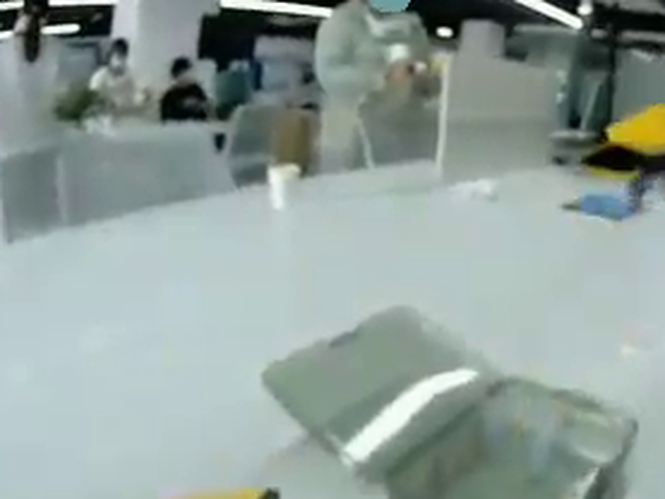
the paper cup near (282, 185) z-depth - 1163 mm.
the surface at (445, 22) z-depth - 5112 mm.
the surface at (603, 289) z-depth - 664 mm.
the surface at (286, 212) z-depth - 1107 mm.
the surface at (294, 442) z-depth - 391 mm.
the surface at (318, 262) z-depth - 793 mm.
